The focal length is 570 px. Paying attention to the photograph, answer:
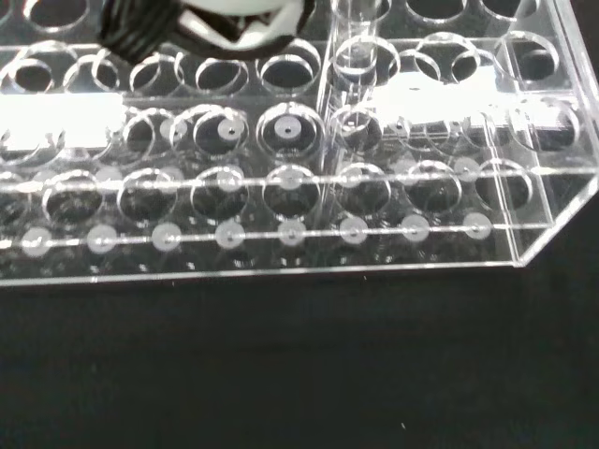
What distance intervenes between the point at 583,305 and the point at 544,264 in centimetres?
2.0

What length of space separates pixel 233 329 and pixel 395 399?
6.2 centimetres

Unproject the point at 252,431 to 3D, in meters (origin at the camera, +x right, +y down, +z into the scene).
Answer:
(-0.017, 0.070, 0.194)

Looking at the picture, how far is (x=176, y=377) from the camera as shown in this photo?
20.1 cm

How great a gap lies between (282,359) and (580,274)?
0.119 metres

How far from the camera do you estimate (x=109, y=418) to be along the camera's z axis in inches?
7.66

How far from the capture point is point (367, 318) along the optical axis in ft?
0.694

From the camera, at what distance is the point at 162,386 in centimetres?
19.9

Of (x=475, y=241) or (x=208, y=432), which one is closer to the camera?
(x=208, y=432)

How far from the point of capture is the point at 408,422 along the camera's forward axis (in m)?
0.196

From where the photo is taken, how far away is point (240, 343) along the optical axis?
0.206 metres

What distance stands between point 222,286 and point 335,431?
0.066 meters

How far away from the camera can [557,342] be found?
0.687 ft

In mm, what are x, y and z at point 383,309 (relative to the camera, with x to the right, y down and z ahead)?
(30, 31, 213)

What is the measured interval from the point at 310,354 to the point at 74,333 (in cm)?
8.5

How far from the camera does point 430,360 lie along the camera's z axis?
205mm

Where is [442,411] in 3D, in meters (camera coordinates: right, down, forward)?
(0.048, 0.064, 0.198)

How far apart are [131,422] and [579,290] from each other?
0.556 ft

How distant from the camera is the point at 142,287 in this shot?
21.5cm
